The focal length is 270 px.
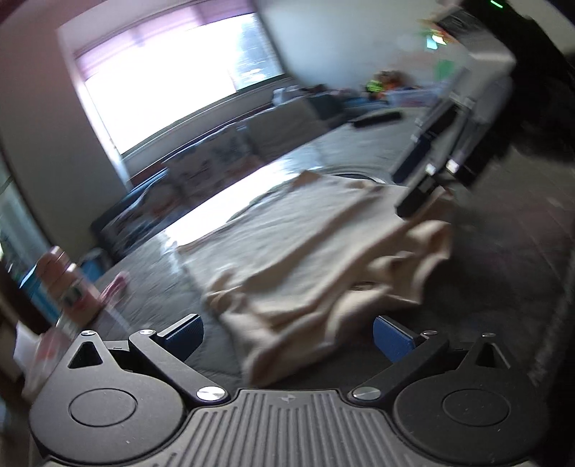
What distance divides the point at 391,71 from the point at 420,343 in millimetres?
2233

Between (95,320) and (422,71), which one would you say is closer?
(95,320)

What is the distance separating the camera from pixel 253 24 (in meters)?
2.297

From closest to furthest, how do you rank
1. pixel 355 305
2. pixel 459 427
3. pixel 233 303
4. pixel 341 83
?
pixel 459 427, pixel 355 305, pixel 233 303, pixel 341 83

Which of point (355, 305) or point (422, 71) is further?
point (422, 71)

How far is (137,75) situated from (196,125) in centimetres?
91.4

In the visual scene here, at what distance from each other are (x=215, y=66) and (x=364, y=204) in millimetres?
2967

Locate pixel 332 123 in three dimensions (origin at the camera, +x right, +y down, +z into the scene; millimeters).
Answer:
(370, -1118, 2102)

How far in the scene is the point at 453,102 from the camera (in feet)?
0.526

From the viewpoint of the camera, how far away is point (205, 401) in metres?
0.057

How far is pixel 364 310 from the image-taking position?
18.5cm

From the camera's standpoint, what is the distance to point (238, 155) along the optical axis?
1820mm

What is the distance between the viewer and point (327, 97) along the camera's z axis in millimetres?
2093

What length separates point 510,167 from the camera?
0.890 feet

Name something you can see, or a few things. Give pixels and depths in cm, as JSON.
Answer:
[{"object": "dark remote", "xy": [377, 119], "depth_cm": 68.7}]

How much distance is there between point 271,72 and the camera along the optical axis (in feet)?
8.633

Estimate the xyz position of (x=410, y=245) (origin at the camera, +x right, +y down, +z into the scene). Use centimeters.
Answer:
(10.7, -0.6, 22.1)

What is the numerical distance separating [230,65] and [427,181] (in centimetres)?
311.0
